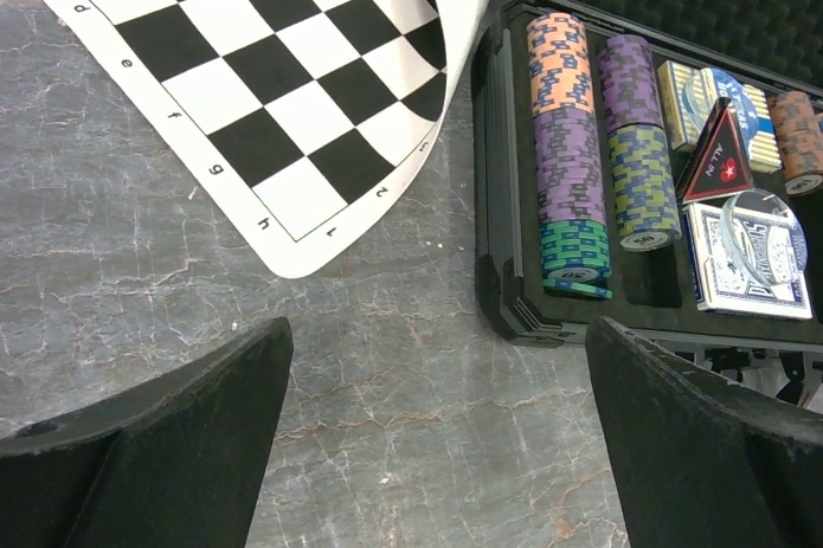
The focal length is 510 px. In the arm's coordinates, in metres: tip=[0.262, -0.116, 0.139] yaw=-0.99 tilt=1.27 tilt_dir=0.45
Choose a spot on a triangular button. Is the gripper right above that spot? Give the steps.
Triangular button: pixel (714, 176)
Going straight down, the gripper lands at: (345, 387)
Offset right in the image ≈ 0.206 m
Offset up in the image ≈ 0.128 m
Image right, in the arm's axes = (cos(yaw), sin(yaw)) = (cos(-0.99), sin(-0.99)) = (0.549, -0.836)
Image up, in the arm's axes = (-sin(yaw), cos(yaw)) = (0.836, 0.549)
Move = offset right × image right + offset up × image up = 0.206 × (0.549, -0.836) + 0.128 × (0.836, 0.549) = (0.220, -0.102) m
Goal = tip + move = (0.262, -0.116) + (0.220, -0.102) = (0.482, -0.218) m
Length of the move = √(0.220² + (-0.102)²) = 0.242 m
Lined up (within 0.02 m)? 0.242 ≥ 0.02, so no
